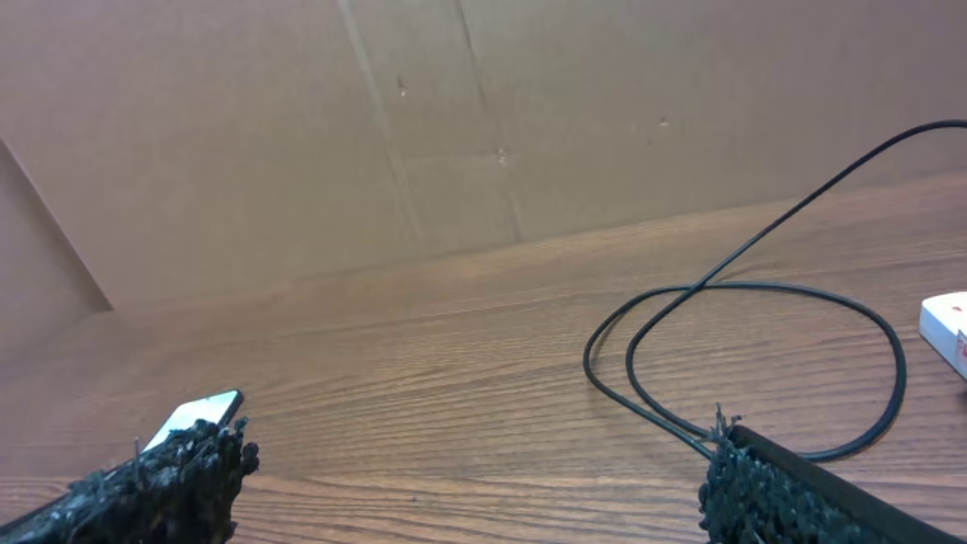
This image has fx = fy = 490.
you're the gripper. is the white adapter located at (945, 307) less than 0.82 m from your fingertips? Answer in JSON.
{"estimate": true}
